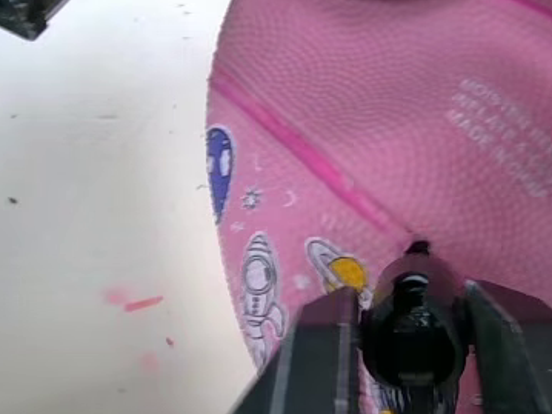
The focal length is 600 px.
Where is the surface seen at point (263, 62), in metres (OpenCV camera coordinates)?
(-0.003, -0.036, 0.158)

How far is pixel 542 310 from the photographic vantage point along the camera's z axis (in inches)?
3.16

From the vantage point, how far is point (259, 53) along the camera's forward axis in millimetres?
160

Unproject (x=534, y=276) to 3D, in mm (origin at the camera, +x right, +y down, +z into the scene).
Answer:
(48, 13, 107)

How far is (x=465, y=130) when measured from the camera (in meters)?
0.122

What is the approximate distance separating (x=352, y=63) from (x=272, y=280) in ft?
0.178

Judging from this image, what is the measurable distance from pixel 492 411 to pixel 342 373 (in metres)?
0.023

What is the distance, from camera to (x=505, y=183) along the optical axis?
114 mm

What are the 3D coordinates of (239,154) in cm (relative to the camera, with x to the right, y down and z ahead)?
(-0.9, -1.3, 15.4)

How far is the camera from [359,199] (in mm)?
128

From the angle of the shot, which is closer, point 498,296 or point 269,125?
point 498,296

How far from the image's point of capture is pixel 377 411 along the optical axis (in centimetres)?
10.4

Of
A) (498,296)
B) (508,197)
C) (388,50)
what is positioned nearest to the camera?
(498,296)

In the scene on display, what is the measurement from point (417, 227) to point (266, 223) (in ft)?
0.130

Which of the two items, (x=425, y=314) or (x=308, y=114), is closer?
(x=425, y=314)

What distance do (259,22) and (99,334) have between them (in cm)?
13.6

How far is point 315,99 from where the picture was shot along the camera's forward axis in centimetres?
14.6

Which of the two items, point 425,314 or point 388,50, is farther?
point 388,50

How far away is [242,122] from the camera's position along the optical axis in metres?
0.156

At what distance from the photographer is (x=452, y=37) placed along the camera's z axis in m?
0.130

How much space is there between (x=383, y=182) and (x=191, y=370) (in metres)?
0.128

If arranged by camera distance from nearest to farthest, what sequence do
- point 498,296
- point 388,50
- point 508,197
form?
point 498,296 → point 508,197 → point 388,50
